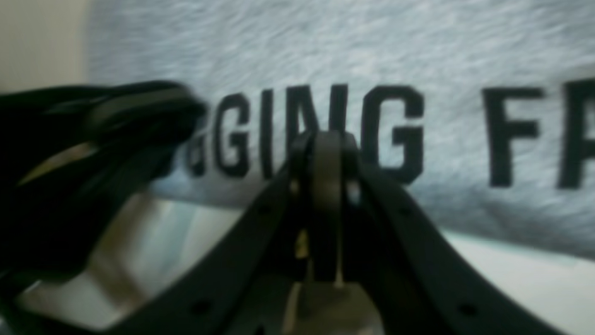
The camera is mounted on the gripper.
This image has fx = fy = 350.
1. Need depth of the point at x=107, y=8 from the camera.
About 22.8 centimetres.
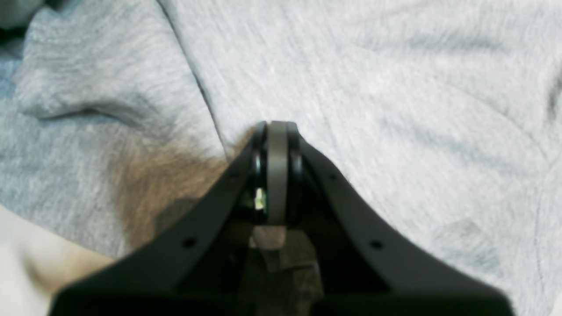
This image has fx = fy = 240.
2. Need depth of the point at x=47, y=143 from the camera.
About 10.9 centimetres.
